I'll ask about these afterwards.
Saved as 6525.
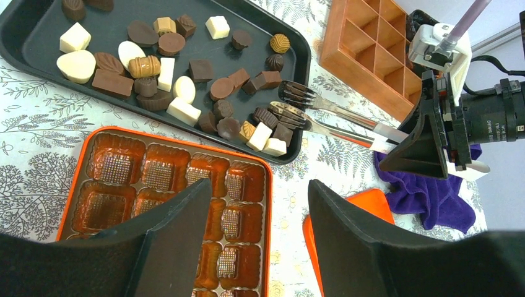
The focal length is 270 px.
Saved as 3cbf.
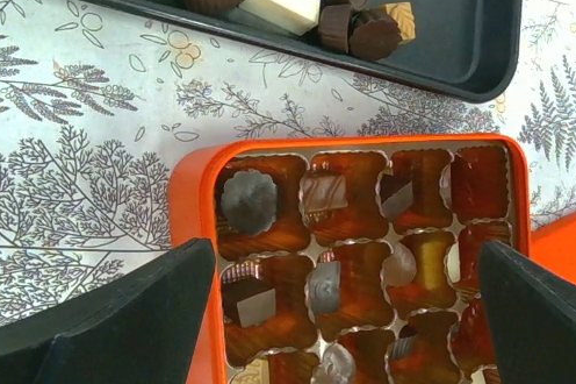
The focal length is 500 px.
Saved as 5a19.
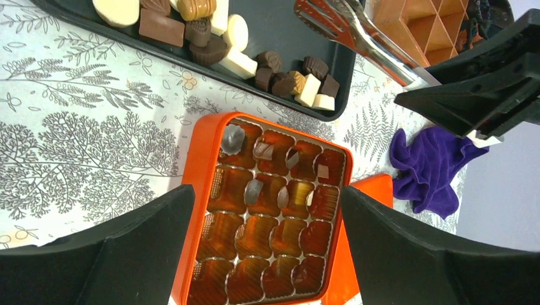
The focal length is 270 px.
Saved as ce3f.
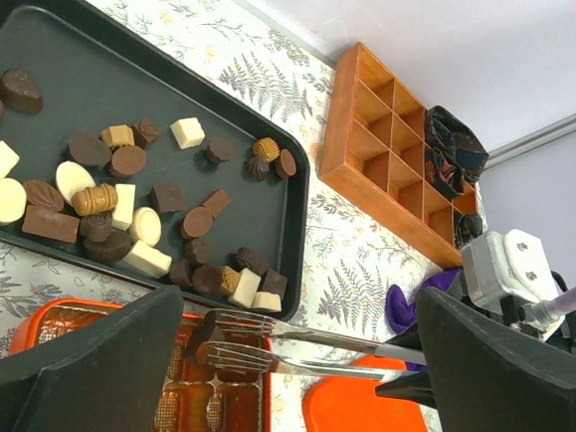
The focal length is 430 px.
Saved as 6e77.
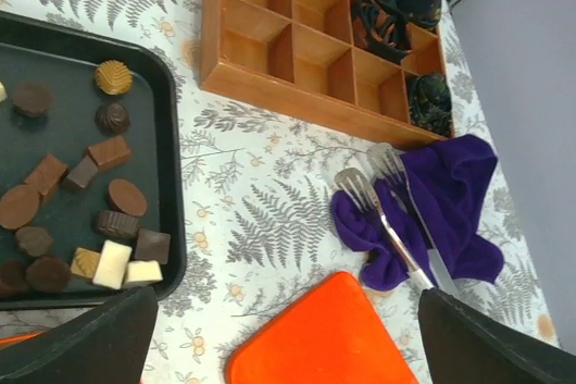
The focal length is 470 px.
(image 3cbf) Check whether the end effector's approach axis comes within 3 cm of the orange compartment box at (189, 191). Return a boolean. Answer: False
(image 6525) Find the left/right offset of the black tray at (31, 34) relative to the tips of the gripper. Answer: Left 23.3 cm.
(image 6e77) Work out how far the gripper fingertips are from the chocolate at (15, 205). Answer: 28.6 cm.
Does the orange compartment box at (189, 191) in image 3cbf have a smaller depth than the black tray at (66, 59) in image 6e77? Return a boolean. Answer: True
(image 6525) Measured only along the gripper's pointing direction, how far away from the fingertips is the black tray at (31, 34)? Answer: 18.0 cm.
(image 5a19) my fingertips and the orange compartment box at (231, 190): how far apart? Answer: 13.8 cm.
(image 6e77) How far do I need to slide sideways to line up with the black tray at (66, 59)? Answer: Left 20.2 cm.
